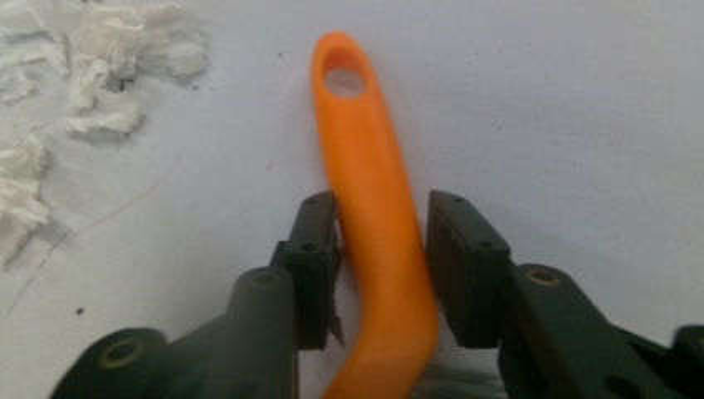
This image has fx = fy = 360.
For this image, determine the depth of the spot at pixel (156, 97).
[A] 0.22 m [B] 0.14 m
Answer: B
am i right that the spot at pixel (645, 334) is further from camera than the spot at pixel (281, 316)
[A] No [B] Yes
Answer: B
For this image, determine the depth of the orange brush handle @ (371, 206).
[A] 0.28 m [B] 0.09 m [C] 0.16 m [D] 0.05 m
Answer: B
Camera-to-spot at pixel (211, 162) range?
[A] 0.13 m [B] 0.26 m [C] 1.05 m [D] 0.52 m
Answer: A
